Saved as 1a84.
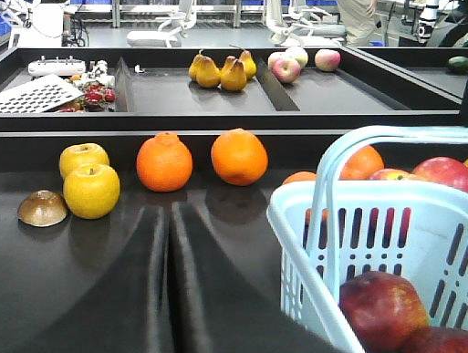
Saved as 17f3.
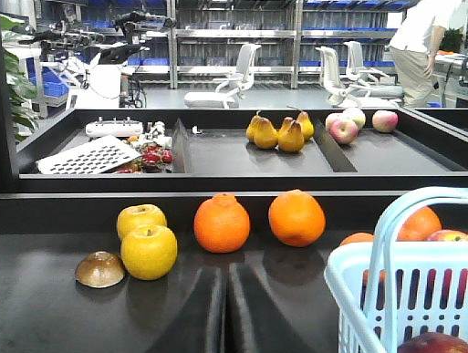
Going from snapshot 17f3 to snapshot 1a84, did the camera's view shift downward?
Yes
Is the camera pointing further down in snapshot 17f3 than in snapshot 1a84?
No
